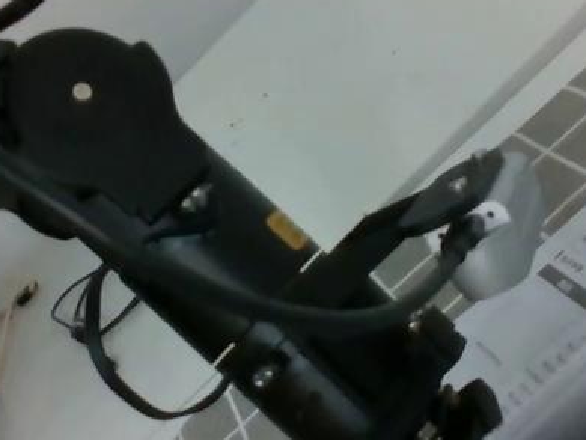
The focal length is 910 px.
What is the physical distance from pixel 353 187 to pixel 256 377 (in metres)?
0.358

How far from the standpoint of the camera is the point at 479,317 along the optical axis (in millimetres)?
447

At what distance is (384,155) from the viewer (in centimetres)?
63.5

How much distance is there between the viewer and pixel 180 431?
563 millimetres

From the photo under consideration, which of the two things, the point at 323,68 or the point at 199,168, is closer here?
the point at 199,168

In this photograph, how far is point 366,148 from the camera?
66.2cm

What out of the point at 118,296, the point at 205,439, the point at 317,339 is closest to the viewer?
the point at 317,339

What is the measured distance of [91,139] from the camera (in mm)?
292

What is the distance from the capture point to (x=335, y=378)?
0.287 metres

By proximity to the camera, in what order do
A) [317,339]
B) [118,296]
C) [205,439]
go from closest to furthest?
1. [317,339]
2. [205,439]
3. [118,296]

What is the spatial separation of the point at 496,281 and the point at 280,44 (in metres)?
0.692

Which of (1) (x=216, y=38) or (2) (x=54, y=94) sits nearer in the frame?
(2) (x=54, y=94)

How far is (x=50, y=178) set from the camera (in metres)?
0.287

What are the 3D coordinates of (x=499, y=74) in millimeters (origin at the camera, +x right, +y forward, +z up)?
(134, 612, 94)

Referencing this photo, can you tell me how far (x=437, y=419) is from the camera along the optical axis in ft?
0.963

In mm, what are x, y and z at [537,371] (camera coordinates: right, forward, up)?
(104, 389, -65)

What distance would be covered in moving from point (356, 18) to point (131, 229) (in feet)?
1.981

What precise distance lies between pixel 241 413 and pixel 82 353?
24.8 cm

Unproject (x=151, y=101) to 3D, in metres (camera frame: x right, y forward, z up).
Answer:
(-0.046, 0.300, 0.038)

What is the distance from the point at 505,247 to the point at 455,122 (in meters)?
0.333

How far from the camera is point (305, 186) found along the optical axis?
0.687 m

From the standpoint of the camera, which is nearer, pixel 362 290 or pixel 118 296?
pixel 362 290

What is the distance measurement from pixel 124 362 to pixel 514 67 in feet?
1.128
